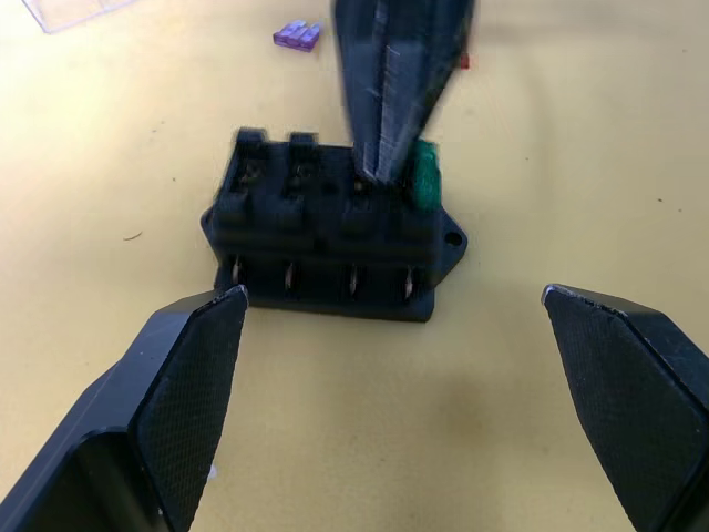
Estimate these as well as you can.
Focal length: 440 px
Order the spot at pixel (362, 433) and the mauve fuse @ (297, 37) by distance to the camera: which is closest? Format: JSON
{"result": "spot at pixel (362, 433)"}
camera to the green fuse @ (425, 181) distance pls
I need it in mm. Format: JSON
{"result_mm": 112}
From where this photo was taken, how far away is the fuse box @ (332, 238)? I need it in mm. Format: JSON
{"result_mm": 114}
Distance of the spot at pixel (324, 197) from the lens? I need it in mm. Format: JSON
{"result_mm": 120}
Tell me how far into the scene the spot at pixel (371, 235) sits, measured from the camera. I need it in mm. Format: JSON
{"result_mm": 112}
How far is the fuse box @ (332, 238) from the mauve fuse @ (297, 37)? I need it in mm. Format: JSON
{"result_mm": 126}
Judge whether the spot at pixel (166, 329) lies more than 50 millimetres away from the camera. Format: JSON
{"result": true}
